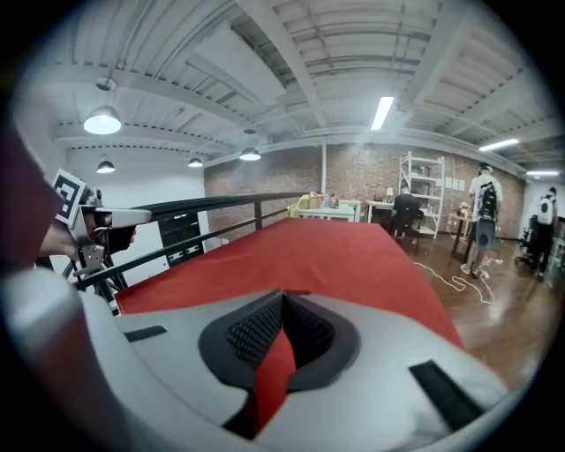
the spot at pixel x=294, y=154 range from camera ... 12.2 ft.
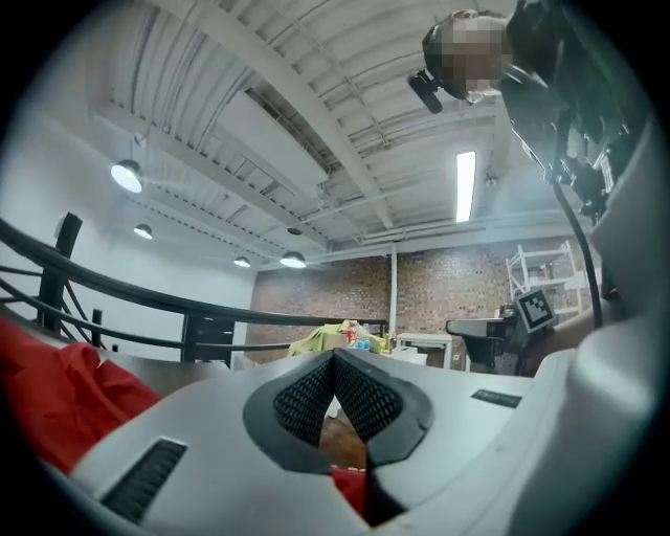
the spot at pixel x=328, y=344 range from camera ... 3.2 ft.
